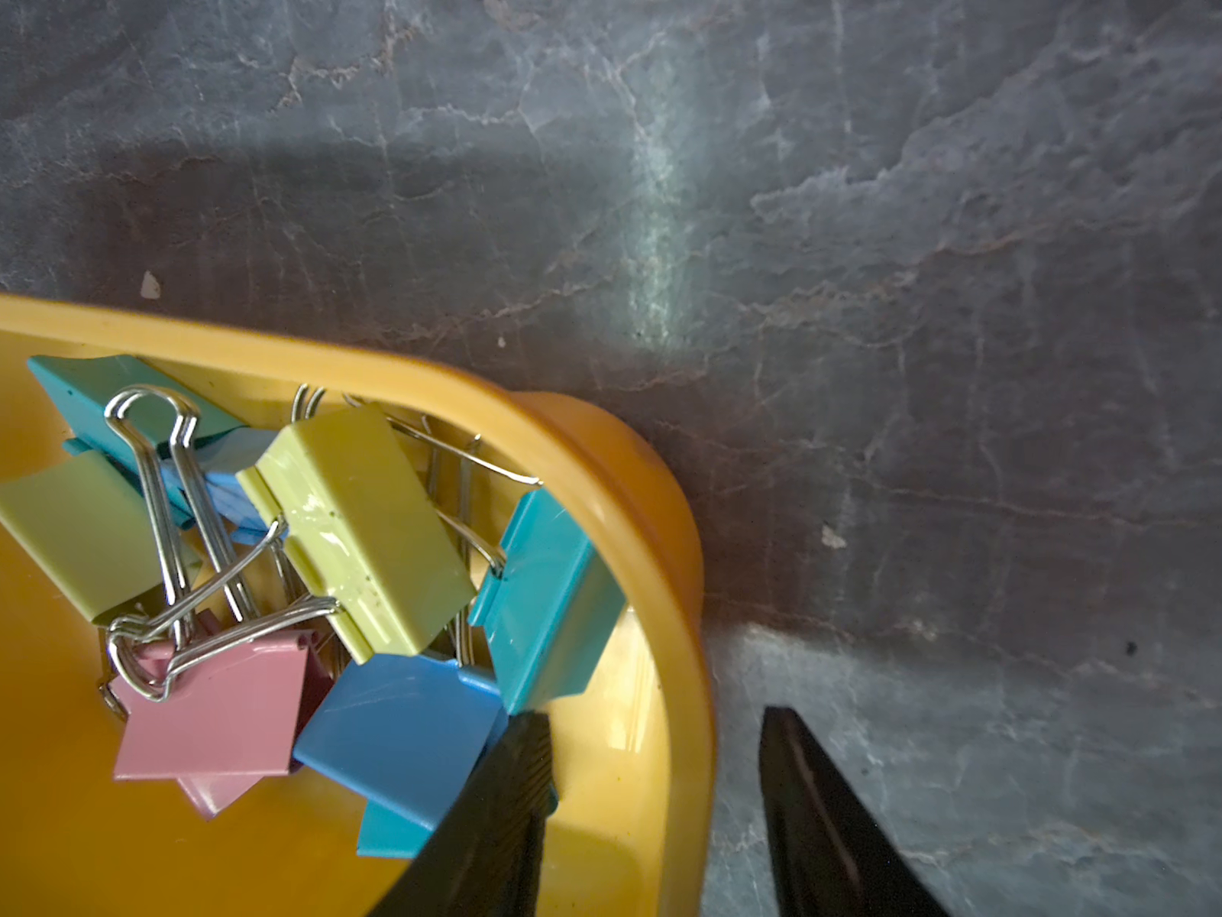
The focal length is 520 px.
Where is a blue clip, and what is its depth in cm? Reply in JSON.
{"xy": [547, 609], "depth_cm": 10.7}
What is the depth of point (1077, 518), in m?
0.108
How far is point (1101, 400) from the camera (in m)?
0.104
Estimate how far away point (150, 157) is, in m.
0.159
